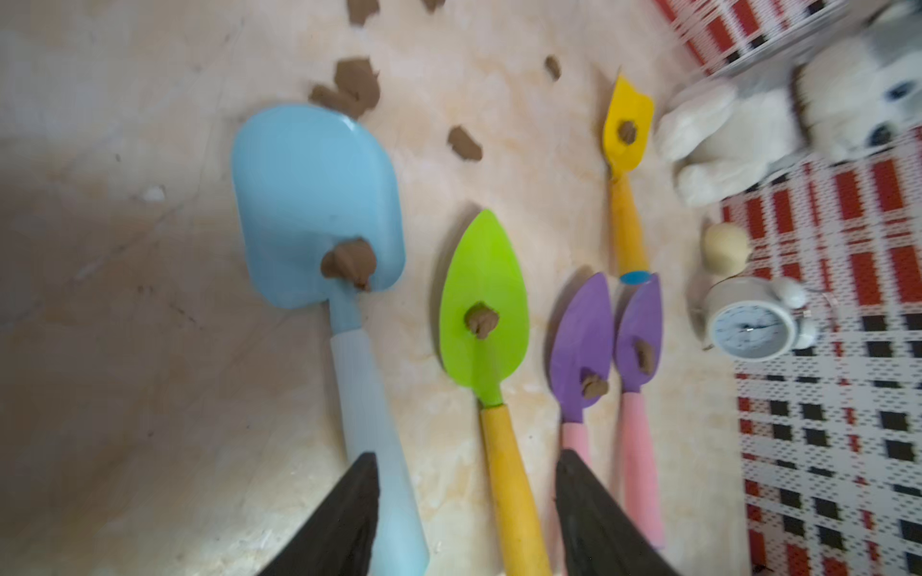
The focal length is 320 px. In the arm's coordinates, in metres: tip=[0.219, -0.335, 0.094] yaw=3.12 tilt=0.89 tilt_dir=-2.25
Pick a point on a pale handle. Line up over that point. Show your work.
Pale handle: pixel (398, 553)
Going straight down, the gripper lands at: (381, 428)
Error right in the image: about 0.006 m
Error up in the image: about -0.045 m
Image right, in the arm's axes = (cos(yaw), sin(yaw)) = (cos(3.12), sin(3.12)) = (-1.000, 0.022)
Image up, in the arm's axes = (-sin(yaw), cos(yaw)) = (-0.022, -1.000)
Move = error right * image right + error up * image up = 0.006 * (-1.000, 0.022) + (-0.045) * (-0.022, -1.000) = (-0.005, 0.045) m
New position = tip + move = (0.219, -0.335) + (-0.005, 0.045) = (0.214, -0.290) m
Distance to move = sqrt((-0.005)^2 + 0.045^2) = 0.045 m
Lined up to begin with (within 0.02 m)? 0.045 >= 0.02, so no
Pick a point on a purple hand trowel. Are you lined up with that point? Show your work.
Purple hand trowel: pixel (584, 341)
Going straight down, the gripper lands at: (381, 428)
Error right in the image: about 0.167 m
Error up in the image: about 0.039 m
Image right, in the arm's axes = (cos(yaw), sin(yaw)) = (cos(3.12), sin(3.12)) = (-1.000, 0.022)
Image up, in the arm's axes = (-sin(yaw), cos(yaw)) = (-0.022, -1.000)
Move = error right * image right + error up * image up = 0.167 * (-1.000, 0.022) + 0.039 * (-0.022, -1.000) = (-0.168, -0.035) m
New position = tip + move = (0.219, -0.335) + (-0.168, -0.035) = (0.051, -0.370) m
Distance to move = sqrt((-0.168)^2 + (-0.035)^2) = 0.172 m
Lined up (within 0.02 m)? 0.172 >= 0.02, so no
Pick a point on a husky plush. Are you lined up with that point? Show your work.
Husky plush: pixel (833, 104)
Going straight down, the gripper lands at: (381, 428)
Error right in the image: about 0.364 m
Error up in the image: about 0.237 m
Image right, in the arm's axes = (cos(yaw), sin(yaw)) = (cos(3.12), sin(3.12)) = (-1.000, 0.022)
Image up, in the arm's axes = (-sin(yaw), cos(yaw)) = (-0.022, -1.000)
Move = error right * image right + error up * image up = 0.364 * (-1.000, 0.022) + 0.237 * (-0.022, -1.000) = (-0.369, -0.229) m
New position = tip + move = (0.219, -0.335) + (-0.369, -0.229) = (-0.150, -0.564) m
Distance to move = sqrt((-0.369)^2 + (-0.229)^2) = 0.434 m
Lined up (within 0.02 m)? 0.434 >= 0.02, so no
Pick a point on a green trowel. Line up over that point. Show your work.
Green trowel: pixel (484, 301)
Going straight down, the gripper lands at: (381, 428)
Error right in the image: about 0.073 m
Error up in the image: about 0.062 m
Image right, in the arm's axes = (cos(yaw), sin(yaw)) = (cos(3.12), sin(3.12)) = (-1.000, 0.022)
Image up, in the arm's axes = (-sin(yaw), cos(yaw)) = (-0.022, -1.000)
Move = error right * image right + error up * image up = 0.073 * (-1.000, 0.022) + 0.062 * (-0.022, -1.000) = (-0.074, -0.060) m
New position = tip + move = (0.219, -0.335) + (-0.074, -0.060) = (0.145, -0.395) m
Distance to move = sqrt((-0.074)^2 + (-0.060)^2) = 0.095 m
Lined up to begin with (within 0.02 m)? 0.095 >= 0.02, so no
